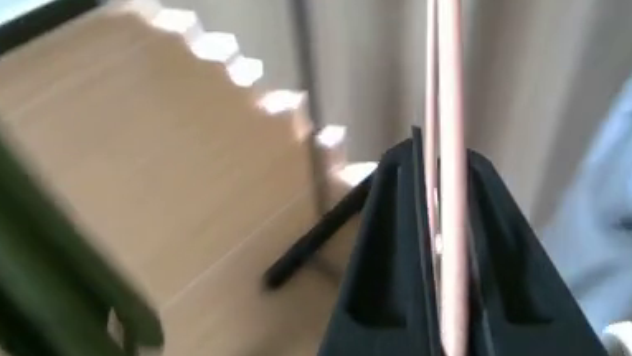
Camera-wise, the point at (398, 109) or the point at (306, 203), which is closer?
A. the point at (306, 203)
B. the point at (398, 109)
B. the point at (398, 109)
